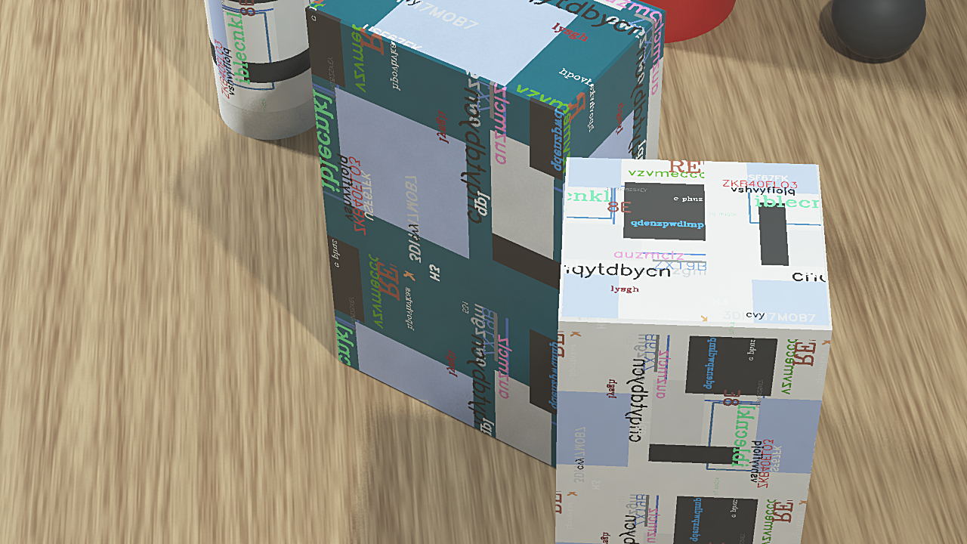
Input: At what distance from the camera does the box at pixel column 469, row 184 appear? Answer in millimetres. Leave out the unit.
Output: 645
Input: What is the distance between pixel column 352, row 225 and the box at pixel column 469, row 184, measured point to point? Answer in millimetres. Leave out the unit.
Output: 66
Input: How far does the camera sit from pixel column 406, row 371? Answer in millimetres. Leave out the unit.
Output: 731
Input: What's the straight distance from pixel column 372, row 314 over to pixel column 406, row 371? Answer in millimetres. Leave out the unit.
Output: 26
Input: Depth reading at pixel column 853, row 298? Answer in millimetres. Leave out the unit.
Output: 772
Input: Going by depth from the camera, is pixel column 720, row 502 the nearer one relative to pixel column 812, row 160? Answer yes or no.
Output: Yes
